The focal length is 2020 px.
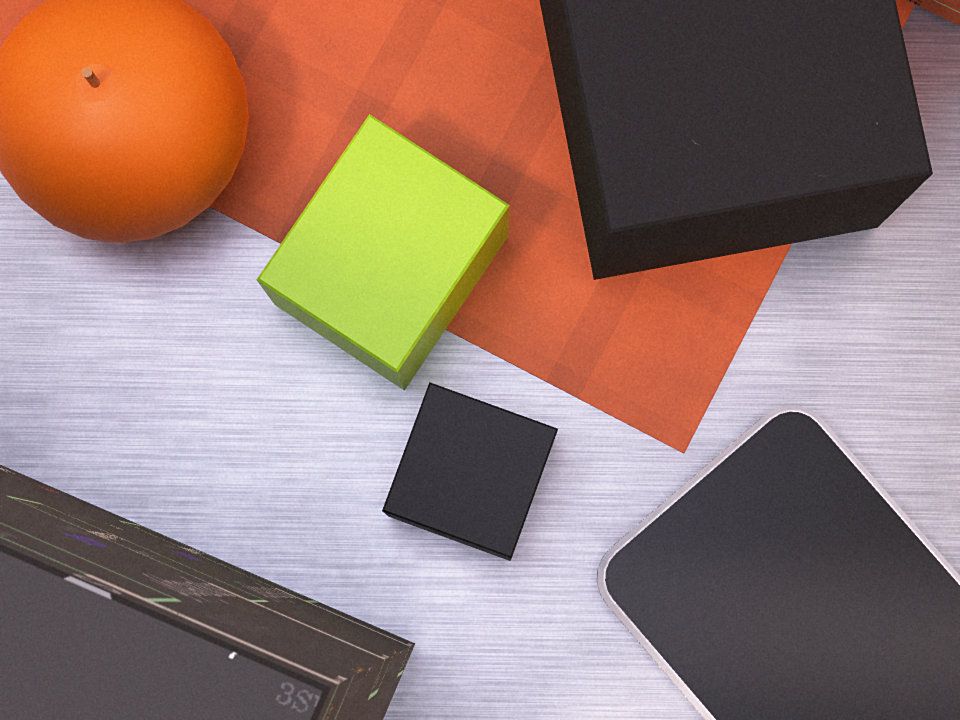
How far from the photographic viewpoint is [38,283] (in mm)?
560

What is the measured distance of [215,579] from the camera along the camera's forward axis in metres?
0.422

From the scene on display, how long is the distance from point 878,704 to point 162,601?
298 millimetres

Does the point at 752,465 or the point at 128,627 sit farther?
the point at 752,465

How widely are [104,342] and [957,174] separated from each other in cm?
24.2

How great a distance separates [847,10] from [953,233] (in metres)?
0.094

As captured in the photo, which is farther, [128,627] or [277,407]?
[277,407]

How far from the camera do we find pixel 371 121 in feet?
1.697

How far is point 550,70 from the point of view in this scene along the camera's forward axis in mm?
565

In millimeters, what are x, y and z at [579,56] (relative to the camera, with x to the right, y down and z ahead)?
(24, -74, 491)

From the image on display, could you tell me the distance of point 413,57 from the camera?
566 mm

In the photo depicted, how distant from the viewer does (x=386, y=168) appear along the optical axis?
1.693 feet

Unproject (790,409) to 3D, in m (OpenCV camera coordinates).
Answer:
(0.084, 0.013, 0.547)

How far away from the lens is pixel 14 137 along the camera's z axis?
0.508 m

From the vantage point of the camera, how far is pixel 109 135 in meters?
0.501

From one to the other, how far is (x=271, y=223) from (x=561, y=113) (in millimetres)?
86

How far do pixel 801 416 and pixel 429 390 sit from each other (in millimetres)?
104

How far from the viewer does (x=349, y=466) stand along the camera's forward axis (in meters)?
0.553

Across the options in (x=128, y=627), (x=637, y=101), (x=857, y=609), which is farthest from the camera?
(x=857, y=609)

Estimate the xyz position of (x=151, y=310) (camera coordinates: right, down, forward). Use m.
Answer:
(-0.091, -0.014, 0.559)

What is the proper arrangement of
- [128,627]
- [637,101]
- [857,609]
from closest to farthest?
[128,627] < [637,101] < [857,609]

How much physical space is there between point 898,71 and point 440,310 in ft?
0.421
